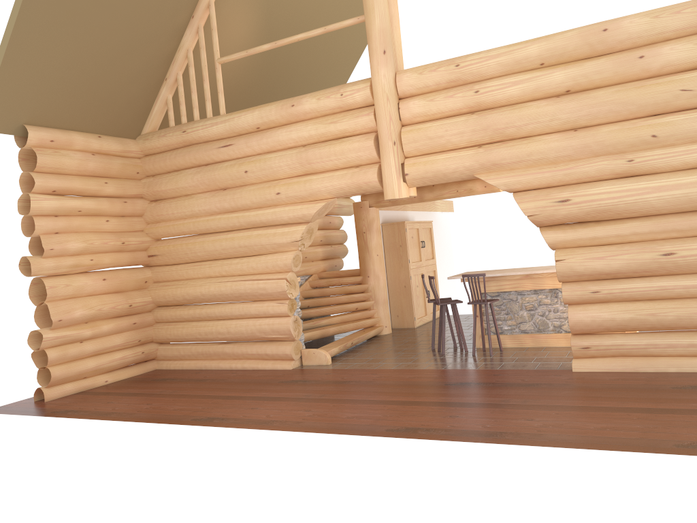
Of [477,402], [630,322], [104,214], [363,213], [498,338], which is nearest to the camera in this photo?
[477,402]

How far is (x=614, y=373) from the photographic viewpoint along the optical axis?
7.68 metres

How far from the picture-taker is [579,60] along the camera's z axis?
7.99 m

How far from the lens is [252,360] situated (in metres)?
10.6

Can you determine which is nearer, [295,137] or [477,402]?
[477,402]

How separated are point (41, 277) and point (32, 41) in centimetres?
360

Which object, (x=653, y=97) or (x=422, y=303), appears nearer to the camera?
(x=653, y=97)

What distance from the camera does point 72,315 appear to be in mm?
9921

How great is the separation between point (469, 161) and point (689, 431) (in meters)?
4.51

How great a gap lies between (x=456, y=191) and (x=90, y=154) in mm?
6854

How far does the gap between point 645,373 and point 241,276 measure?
649 centimetres

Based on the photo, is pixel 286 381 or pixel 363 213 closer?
pixel 286 381

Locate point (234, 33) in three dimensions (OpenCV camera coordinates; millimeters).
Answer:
(-2239, -4472, 11855)

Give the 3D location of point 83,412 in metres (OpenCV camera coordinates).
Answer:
(-3.74, 2.13, 8.52)

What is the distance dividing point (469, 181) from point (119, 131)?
6705 mm

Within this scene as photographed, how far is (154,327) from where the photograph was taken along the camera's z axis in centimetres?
1155

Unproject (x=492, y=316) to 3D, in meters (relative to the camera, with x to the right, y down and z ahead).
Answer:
(2.35, 0.89, 9.83)

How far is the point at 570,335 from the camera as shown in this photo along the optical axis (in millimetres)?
9669

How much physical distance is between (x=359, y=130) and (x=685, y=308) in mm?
5163

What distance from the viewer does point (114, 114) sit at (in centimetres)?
1078

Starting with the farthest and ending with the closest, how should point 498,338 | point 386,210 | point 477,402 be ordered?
point 386,210 → point 498,338 → point 477,402

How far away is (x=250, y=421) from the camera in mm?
7139

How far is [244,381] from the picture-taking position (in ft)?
31.4
